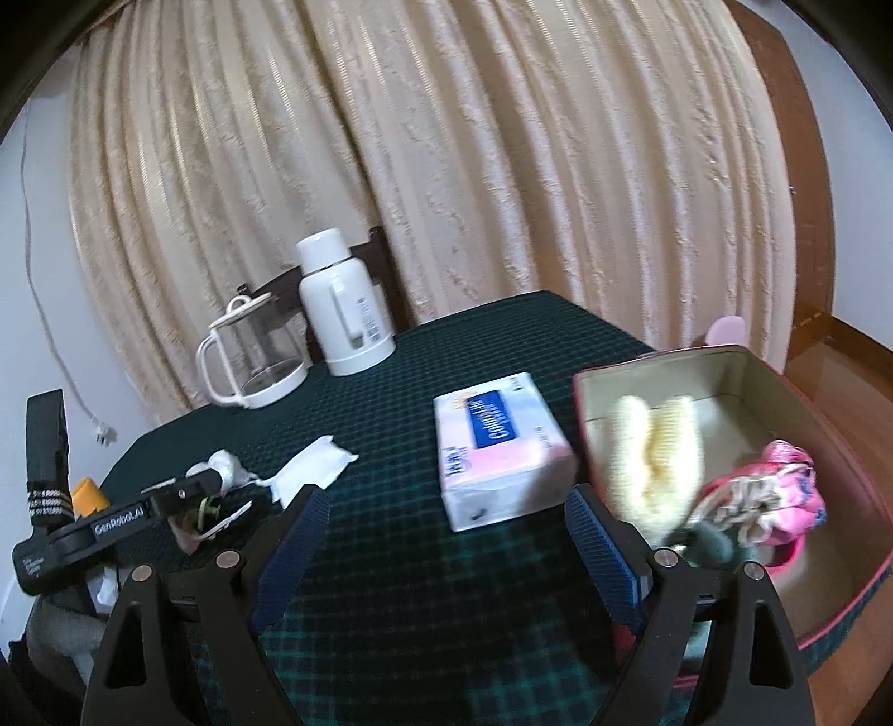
Prompt: Quick check: width of the tissue pack in millimeters?
Response: 90

Prompt: Depth reading at the pink-rimmed box in millimeters?
Response: 241

Prompt: Estimate the camera's range to the tissue pack. Measure in millimeters.
Response: 232

